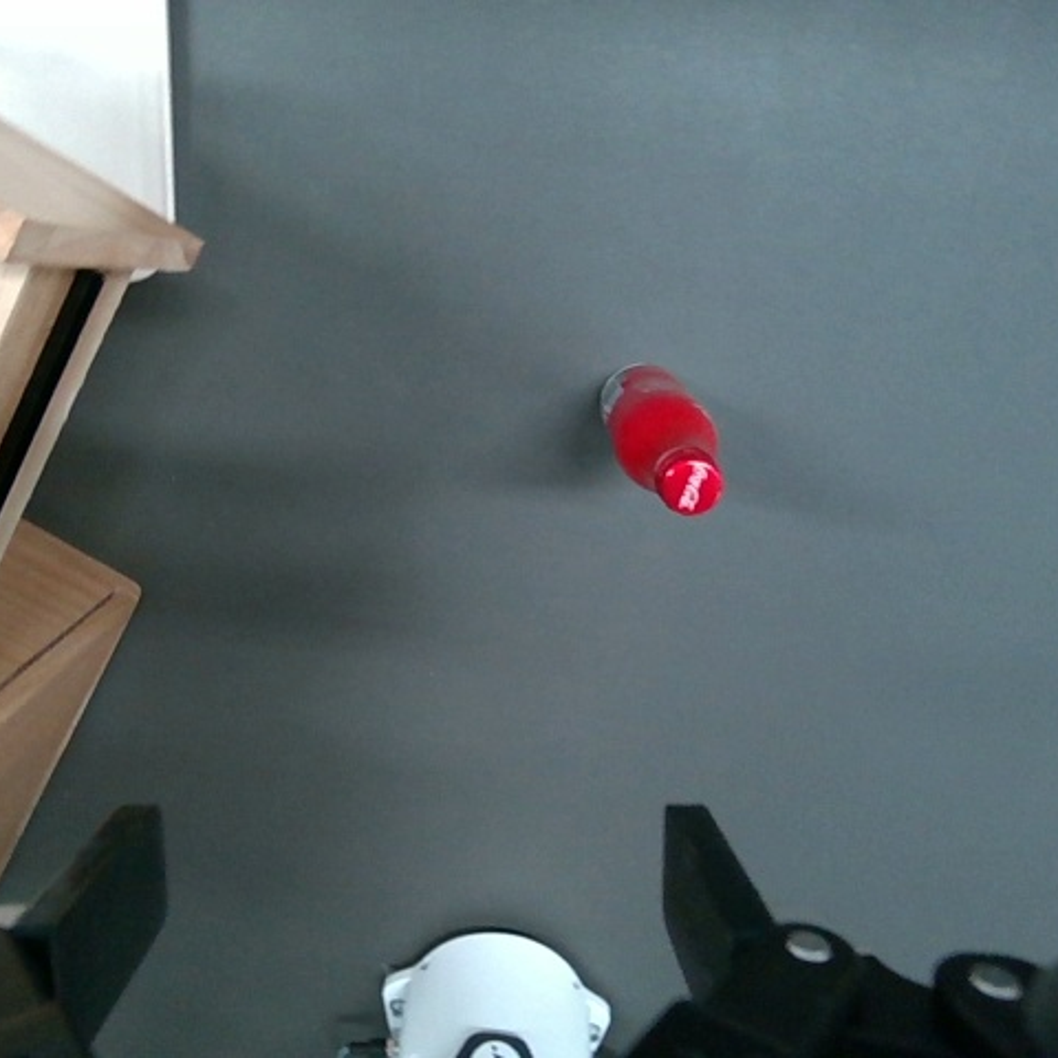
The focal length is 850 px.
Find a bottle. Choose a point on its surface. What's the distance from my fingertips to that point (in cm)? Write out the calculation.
Where the fingertips would meet: at (405, 821), depth ≈ 15.5 cm
Bottle: at (660, 428), depth ≈ 41.4 cm
Ahead = object depth - fingertip depth = 41.4 - 15.5 = 25.9 cm
Right of the fingertips ≈ 10.8 cm
Down from the fingertips ≈ -10.2 cm
Total distance = √(ahead² + right² + down²) = √(25.9² + 10.8² + (-10.2)²) = 29.9 cm
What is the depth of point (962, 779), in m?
0.63
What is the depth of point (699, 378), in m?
0.54
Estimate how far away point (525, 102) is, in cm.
49.7
